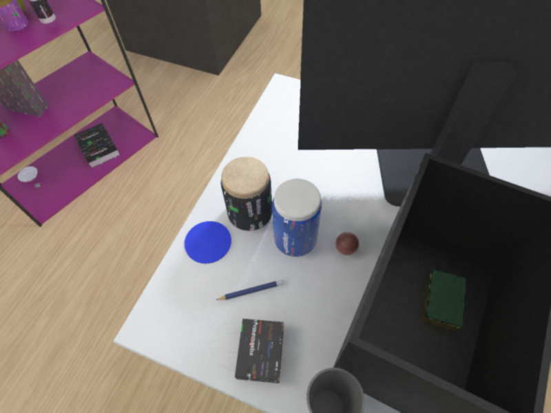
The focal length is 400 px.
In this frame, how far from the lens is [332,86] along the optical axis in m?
0.636

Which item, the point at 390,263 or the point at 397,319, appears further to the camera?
the point at 390,263

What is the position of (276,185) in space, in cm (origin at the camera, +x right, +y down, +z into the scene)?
(0.2, -4.3, 82.5)

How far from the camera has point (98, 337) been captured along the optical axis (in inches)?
54.24

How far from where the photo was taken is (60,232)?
5.250 feet

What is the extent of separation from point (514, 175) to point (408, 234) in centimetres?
28.1

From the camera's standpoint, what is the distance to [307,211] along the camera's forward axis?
0.621 metres

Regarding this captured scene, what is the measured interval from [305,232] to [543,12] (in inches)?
17.54

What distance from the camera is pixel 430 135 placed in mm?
733

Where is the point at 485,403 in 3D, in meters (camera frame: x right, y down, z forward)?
(0.215, 0.201, 0.409)

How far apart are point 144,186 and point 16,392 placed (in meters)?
0.847

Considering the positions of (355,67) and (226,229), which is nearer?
(355,67)

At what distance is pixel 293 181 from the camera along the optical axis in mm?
652

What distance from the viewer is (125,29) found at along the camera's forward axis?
6.746 feet

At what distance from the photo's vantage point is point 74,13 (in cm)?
130.2

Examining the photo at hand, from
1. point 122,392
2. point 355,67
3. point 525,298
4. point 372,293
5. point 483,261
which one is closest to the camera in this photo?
point 372,293

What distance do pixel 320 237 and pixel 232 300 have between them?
0.202m
